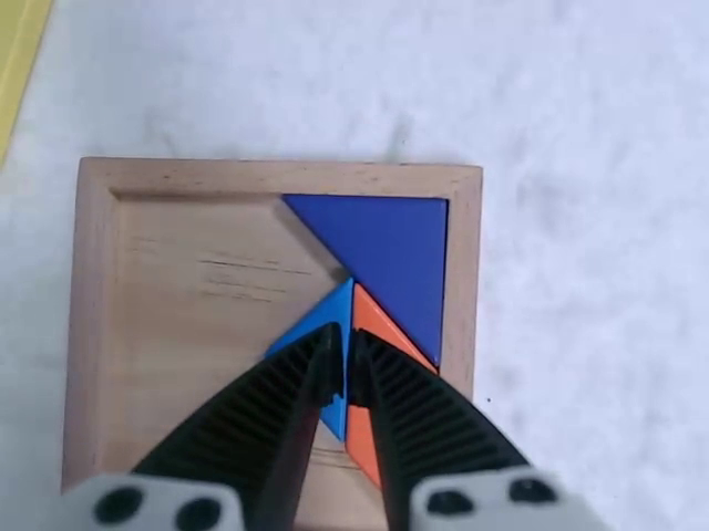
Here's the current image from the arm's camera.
### Estimate depth: the point at (111, 306).
[A] 11.7 inches
[B] 3.2 inches
[C] 6.1 inches
[D] 22.3 inches
C

### what depth is the square wooden tray near (94, 332) at
[A] 25.7 inches
[B] 12.4 inches
[C] 2.9 inches
[D] 6.0 inches
D

### 3 inches: is the point at (424, 107) farther than that from the camera?
[A] No
[B] Yes
B

### Need depth of the point at (378, 185) from the camera.
[A] 9.3 inches
[B] 15.3 inches
[C] 5.6 inches
C

### At what distance from the camera does the point at (260, 201) appear?
[A] 3.0 inches
[B] 5.9 inches
[C] 23.1 inches
[D] 11.7 inches
B

### Now find how far the point at (424, 107) is from the square wooden tray near (94, 332).
[A] 4.8 inches
[B] 0.5 inches
[C] 2.2 inches
[D] 1.0 inches
A

### If I'm looking through this camera, how far away is the point at (569, 453)?
[A] 5.8 inches
[B] 10.0 inches
A

### Depth estimate for the point at (302, 137), please.
[A] 12.4 inches
[B] 6.1 inches
[C] 25.5 inches
[D] 52.2 inches
B

